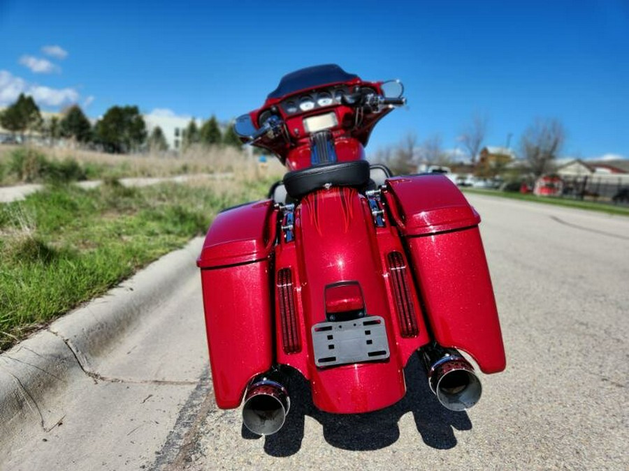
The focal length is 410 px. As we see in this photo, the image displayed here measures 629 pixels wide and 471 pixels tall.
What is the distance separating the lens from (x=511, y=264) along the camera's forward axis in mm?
5488

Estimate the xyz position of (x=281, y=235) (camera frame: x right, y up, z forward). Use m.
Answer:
(-0.16, 0.00, 2.02)

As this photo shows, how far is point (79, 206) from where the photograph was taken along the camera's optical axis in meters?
5.49

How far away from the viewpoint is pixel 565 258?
586 centimetres

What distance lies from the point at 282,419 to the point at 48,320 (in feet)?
6.10

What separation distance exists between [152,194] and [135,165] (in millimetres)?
5373

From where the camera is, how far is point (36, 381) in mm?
2109

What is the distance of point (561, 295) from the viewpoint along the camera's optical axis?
414 centimetres

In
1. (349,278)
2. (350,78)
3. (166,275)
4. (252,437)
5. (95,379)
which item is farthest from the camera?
(166,275)

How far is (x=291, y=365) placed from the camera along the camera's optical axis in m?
1.75

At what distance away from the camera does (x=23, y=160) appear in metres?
7.26

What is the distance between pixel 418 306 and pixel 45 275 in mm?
2688

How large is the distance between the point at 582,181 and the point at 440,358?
43324 mm

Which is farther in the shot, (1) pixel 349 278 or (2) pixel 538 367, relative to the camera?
(2) pixel 538 367

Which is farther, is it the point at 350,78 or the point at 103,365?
the point at 350,78

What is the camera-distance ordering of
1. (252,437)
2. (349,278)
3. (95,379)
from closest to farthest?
(349,278) → (252,437) → (95,379)

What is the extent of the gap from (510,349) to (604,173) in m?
81.8

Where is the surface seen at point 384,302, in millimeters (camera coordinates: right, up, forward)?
(299, -286, 1738)

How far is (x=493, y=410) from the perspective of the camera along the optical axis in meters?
2.17

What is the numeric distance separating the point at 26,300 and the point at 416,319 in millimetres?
2375

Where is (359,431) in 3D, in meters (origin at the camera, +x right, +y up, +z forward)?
(0.23, -0.98, 2.04)

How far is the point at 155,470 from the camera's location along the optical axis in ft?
5.81
